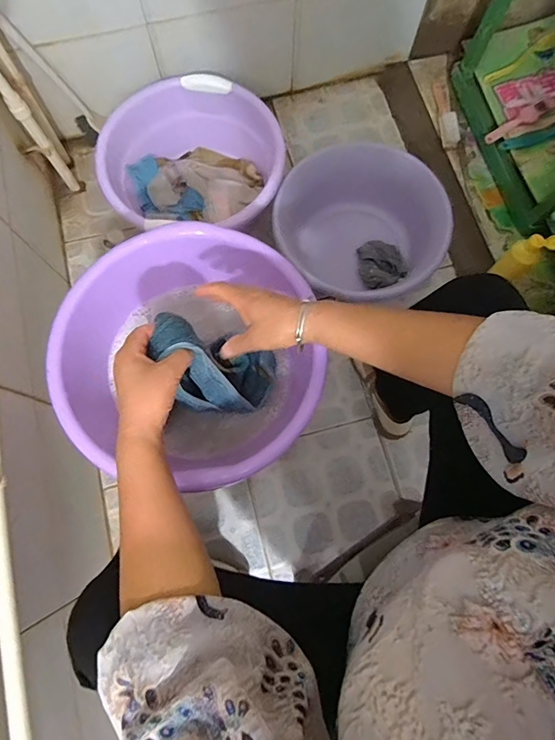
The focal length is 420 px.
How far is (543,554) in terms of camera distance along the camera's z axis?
0.876 ft

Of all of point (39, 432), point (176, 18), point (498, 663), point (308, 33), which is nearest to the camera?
point (498, 663)

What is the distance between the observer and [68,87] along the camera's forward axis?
37.23 inches

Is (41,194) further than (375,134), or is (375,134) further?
(375,134)

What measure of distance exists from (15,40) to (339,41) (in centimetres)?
70.8

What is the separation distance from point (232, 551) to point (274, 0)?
114.7 centimetres

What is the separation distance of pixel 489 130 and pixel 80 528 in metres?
1.24

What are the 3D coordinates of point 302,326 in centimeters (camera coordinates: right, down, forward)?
(2.6, -4.5, 44.4)

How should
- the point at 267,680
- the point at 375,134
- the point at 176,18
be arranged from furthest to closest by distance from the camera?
1. the point at 375,134
2. the point at 176,18
3. the point at 267,680

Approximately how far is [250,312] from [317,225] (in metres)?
0.66

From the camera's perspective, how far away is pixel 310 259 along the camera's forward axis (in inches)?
42.56

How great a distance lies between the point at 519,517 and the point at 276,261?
0.43 meters

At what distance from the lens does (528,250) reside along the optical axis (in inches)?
29.83

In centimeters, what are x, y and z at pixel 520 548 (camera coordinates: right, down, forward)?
(16.0, 11.8, 28.0)

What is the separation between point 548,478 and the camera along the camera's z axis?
29.9 cm

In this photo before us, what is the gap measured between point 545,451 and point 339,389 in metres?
0.61

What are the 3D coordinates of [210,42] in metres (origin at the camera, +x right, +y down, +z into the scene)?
(-0.150, -0.729, 0.947)

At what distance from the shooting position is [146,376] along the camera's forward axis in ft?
1.36

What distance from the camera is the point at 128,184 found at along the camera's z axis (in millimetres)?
985

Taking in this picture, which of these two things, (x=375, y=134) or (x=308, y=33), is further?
(x=375, y=134)

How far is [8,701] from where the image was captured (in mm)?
451

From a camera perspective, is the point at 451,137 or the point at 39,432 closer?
the point at 39,432

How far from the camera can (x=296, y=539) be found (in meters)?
0.85
